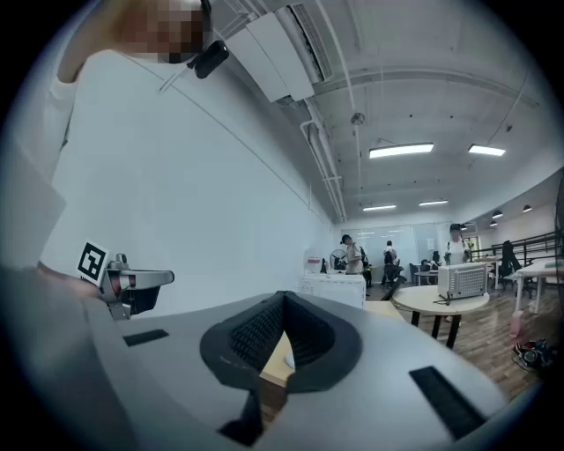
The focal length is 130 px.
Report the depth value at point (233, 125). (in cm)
Maybe 101.3 centimetres.
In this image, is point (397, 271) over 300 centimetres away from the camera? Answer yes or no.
No.
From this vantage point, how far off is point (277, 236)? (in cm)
Roughly 155.0 centimetres from the viewpoint.
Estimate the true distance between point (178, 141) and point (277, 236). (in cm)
127.4 centimetres or so.
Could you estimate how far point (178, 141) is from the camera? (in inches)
I'd say 23.8 inches.
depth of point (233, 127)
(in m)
Point (233, 127) sits about 1.011 metres away.
